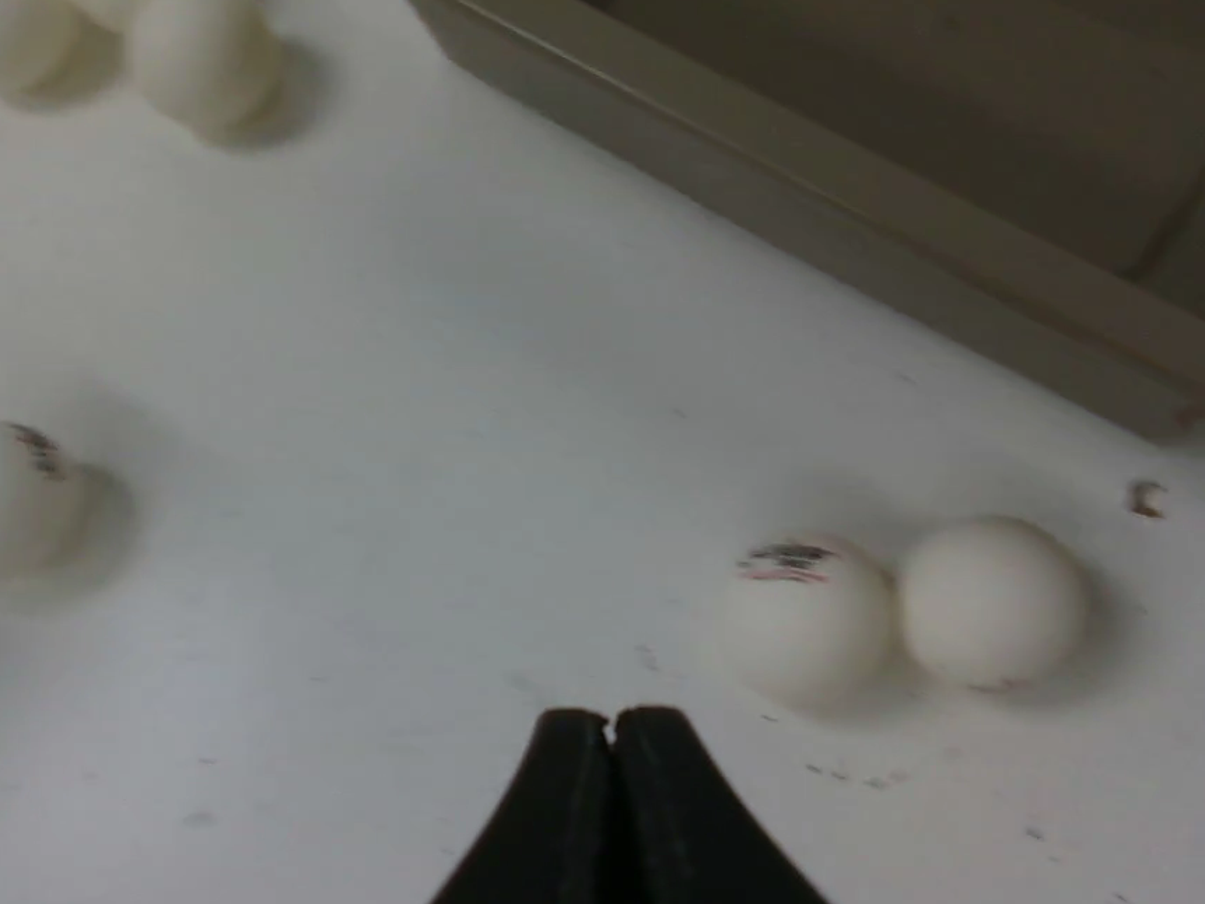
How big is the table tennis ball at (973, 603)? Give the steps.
Actual size ≈ 4.0 cm
Edge pixels: (902, 603), (1088, 603)
Size in the image = 1088 - 902 = 186 px
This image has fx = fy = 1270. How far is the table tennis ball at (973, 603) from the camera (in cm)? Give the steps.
Depth = focal length * actual size / size in the image = 1270 * 4.0 / 186 = 27.3 cm
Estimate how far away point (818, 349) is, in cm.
33.6
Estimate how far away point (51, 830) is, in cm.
30.3
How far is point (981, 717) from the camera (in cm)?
30.1
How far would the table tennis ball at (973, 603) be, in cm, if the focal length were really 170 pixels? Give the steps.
Depth = focal length * actual size / size in the image = 170 * 4.0 / 186 = 3.7 cm
